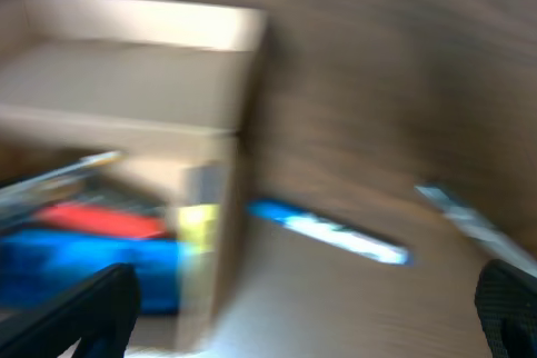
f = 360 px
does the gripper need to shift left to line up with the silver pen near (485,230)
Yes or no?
No
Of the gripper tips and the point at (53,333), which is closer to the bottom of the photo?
The point at (53,333)
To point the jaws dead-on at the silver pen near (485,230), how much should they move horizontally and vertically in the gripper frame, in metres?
0.160 metres right / 0.121 metres down
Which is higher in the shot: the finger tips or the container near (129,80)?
The container near (129,80)
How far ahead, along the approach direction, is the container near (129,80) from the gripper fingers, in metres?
Around 0.205 metres
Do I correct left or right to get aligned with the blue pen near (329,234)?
Right
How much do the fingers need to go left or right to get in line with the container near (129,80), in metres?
0.136 metres left
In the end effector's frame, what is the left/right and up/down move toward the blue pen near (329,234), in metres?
0.021 metres right / 0.119 metres down
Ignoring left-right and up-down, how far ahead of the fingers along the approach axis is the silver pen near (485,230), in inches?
Around 7.5 inches
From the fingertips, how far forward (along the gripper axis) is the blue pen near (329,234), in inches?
Around 7.2 inches
